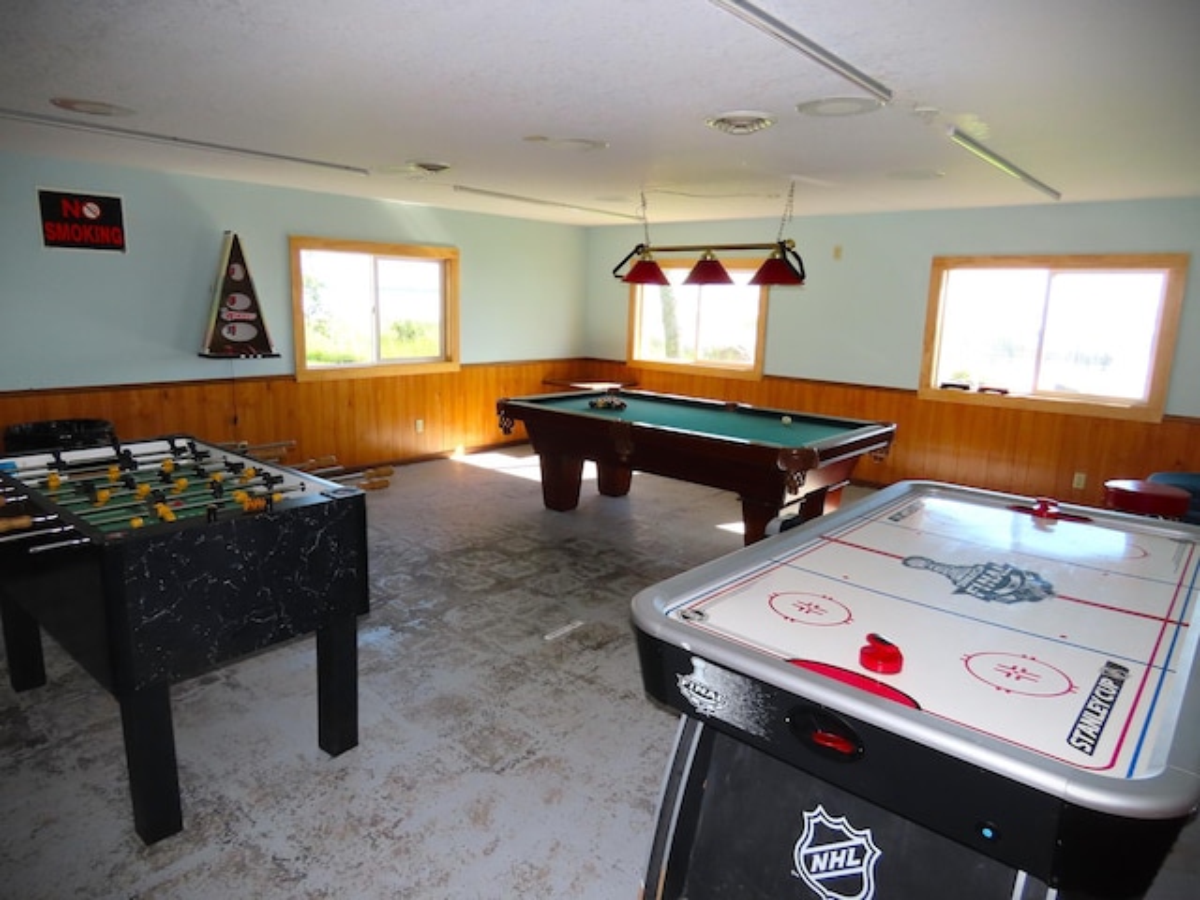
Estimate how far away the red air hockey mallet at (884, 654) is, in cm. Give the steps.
Opposite edges: (858, 655), (903, 655)
Physical size: about 8.3 cm
Apparent size = 903 - 858 = 45 px
Focal length: about 730 px
Distance from the camera = focal length * physical size / apparent size = 730 * 8.3 / 45 = 134.6 cm
